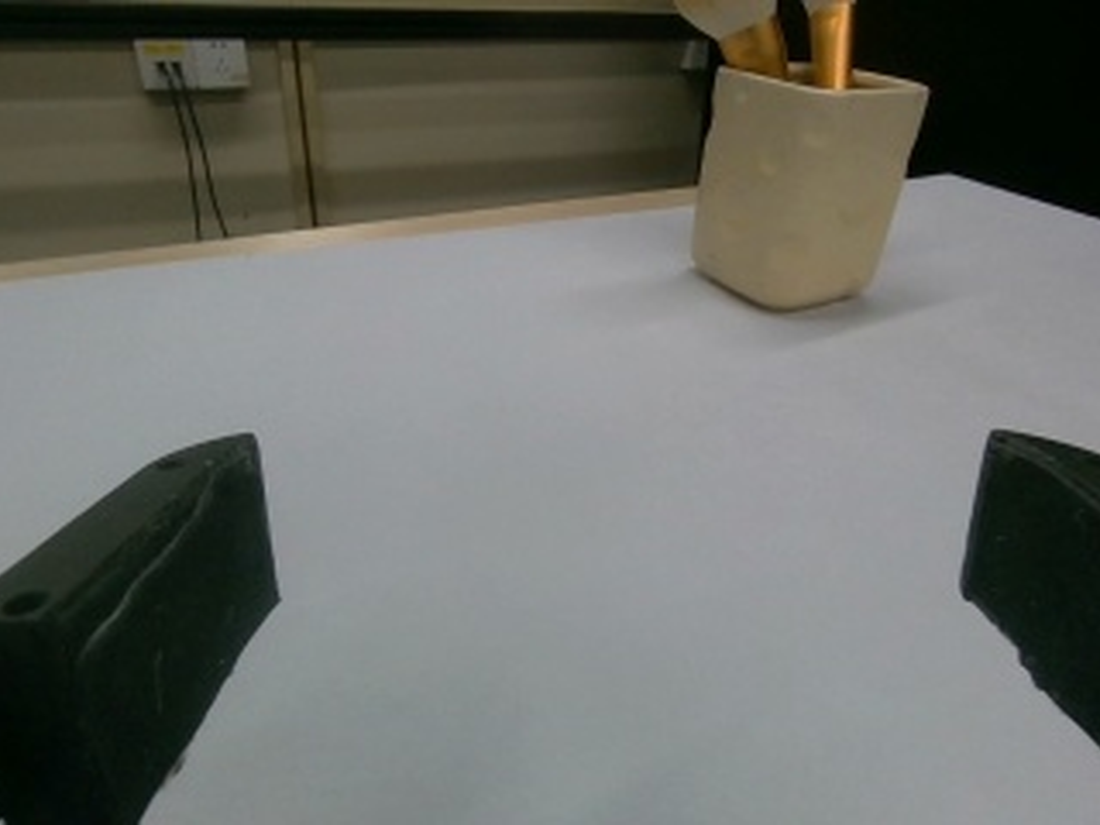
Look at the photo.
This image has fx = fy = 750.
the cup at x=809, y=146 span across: 9.7 centimeters
